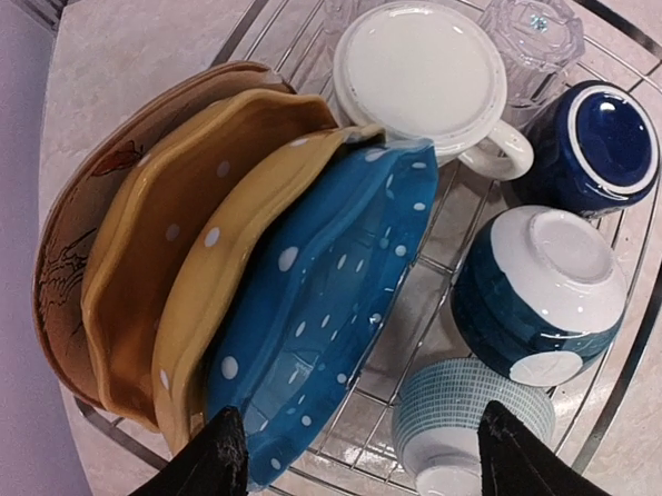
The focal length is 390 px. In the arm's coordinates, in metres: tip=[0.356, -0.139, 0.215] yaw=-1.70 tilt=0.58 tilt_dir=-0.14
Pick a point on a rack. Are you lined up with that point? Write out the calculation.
Rack: at (351, 462)
Where the gripper would land: (358, 345)
Gap right in the picture ≈ -0.008 m
Gap up in the picture ≈ -0.117 m
Picture right, in the arm's axes = (cos(yaw), sin(yaw)) = (cos(-1.70), sin(-1.70)) = (-0.129, -0.992)
Picture up, in the arm's axes = (-sin(yaw), cos(yaw)) = (0.992, -0.129)
Move = gap right × picture right + gap up × picture up = -0.008 × (-0.129, -0.992) + (-0.117) × (0.992, -0.129) = (-0.115, 0.023) m
Goal = tip + move = (0.356, -0.139) + (-0.115, 0.023) = (0.241, -0.116) m
Length of the move = √((-0.115)² + 0.023²) = 0.117 m
Lined up (within 0.02 m)? 0.117 ≥ 0.02, so no
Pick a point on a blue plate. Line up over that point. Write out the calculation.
Blue plate: at (324, 254)
Where the gripper would land: (358, 345)
Gap right in the picture ≈ -0.009 m
Gap up in the picture ≈ 0.045 m
Picture right, in the arm's axes = (cos(yaw), sin(yaw)) = (cos(-1.70), sin(-1.70)) = (-0.129, -0.992)
Picture up, in the arm's axes = (-sin(yaw), cos(yaw)) = (0.992, -0.129)
Move = gap right × picture right + gap up × picture up = -0.009 × (-0.129, -0.992) + 0.045 × (0.992, -0.129) = (0.046, 0.003) m
Goal = tip + move = (0.356, -0.139) + (0.046, 0.003) = (0.402, -0.136) m
Length of the move = √(0.046² + 0.003²) = 0.046 m
Already lined up (within 0.02 m)? 0.046 ≥ 0.02, so no
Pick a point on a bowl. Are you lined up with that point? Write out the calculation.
Bowl: at (539, 295)
Where the gripper would land: (358, 345)
Gap right in the picture ≈ 0.090 m
Gap up in the picture ≈ 0.026 m
Picture right, in the arm's axes = (cos(yaw), sin(yaw)) = (cos(-1.70), sin(-1.70)) = (-0.129, -0.992)
Picture up, in the arm's axes = (-sin(yaw), cos(yaw)) = (0.992, -0.129)
Move = gap right × picture right + gap up × picture up = 0.090 × (-0.129, -0.992) + 0.026 × (0.992, -0.129) = (0.014, -0.093) m
Goal = tip + move = (0.356, -0.139) + (0.014, -0.093) = (0.370, -0.232) m
Length of the move = √(0.014² + (-0.093)²) = 0.094 m
Lined up (within 0.02 m)? 0.094 ≥ 0.02, so no
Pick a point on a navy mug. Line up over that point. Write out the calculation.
Navy mug: at (593, 139)
Where the gripper would land: (358, 345)
Gap right in the picture ≈ 0.140 m
Gap up in the picture ≈ 0.112 m
Picture right, in the arm's axes = (cos(yaw), sin(yaw)) = (cos(-1.70), sin(-1.70)) = (-0.129, -0.992)
Picture up, in the arm's axes = (-sin(yaw), cos(yaw)) = (0.992, -0.129)
Move = gap right × picture right + gap up × picture up = 0.140 × (-0.129, -0.992) + 0.112 × (0.992, -0.129) = (0.093, -0.153) m
Goal = tip + move = (0.356, -0.139) + (0.093, -0.153) = (0.449, -0.292) m
Length of the move = √(0.093² + (-0.153)²) = 0.179 m
Already lined up (within 0.02 m)? 0.179 ≥ 0.02, so no
